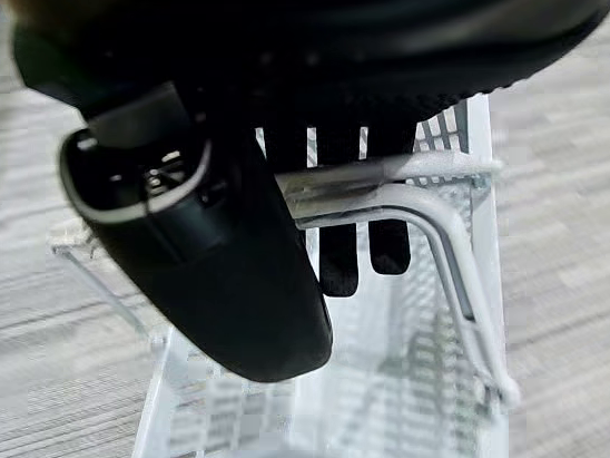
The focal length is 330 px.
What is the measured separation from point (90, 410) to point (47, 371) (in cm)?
12.9

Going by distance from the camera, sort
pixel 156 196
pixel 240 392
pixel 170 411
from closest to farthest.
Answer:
pixel 156 196
pixel 170 411
pixel 240 392

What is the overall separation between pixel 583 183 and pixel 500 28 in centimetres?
102.3

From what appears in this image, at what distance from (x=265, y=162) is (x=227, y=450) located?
1.017 feet

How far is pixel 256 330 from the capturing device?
0.266ft

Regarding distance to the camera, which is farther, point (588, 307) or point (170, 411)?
point (588, 307)

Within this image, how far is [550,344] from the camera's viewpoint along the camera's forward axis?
605 millimetres

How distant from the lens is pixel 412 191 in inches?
3.62

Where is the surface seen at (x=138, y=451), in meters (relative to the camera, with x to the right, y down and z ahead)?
(-0.115, 0.154, 0.235)

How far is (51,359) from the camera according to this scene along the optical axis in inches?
26.20

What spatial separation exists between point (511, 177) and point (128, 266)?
97.6 cm

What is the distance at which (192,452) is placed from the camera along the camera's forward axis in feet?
0.883

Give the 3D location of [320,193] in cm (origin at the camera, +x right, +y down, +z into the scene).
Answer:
(0.4, -1.0, 9.7)

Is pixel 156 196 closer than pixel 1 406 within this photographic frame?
Yes

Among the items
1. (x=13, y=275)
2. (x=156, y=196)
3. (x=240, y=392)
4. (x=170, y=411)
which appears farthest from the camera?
(x=13, y=275)

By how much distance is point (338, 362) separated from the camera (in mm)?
360

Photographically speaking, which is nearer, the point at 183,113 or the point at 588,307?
the point at 183,113

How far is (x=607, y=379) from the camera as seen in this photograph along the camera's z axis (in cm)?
56.5

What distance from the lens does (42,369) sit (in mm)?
655

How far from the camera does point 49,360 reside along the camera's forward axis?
66.6 cm

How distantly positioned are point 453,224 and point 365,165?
3.1cm

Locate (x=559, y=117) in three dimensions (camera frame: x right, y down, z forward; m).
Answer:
(0.747, -0.327, 0.969)

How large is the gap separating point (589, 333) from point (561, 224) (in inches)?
10.10
